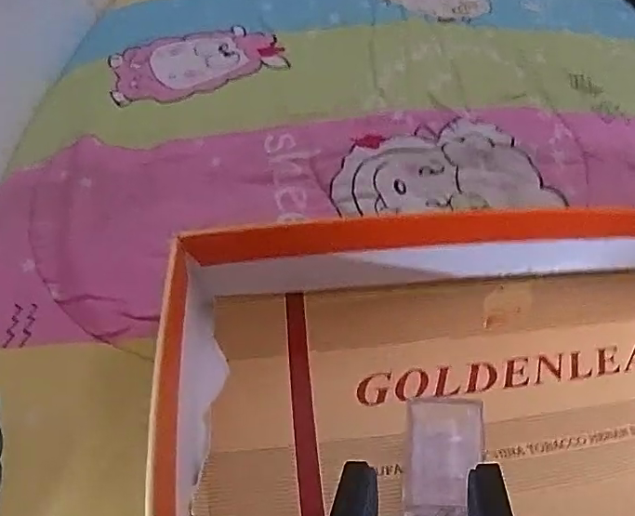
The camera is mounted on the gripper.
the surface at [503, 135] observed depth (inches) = 11
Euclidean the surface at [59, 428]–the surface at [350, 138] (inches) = 7
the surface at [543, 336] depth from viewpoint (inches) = 7
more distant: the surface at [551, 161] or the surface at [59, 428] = surface at [551, 161]
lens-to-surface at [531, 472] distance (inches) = 6
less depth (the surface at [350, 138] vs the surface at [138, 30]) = surface at [350, 138]
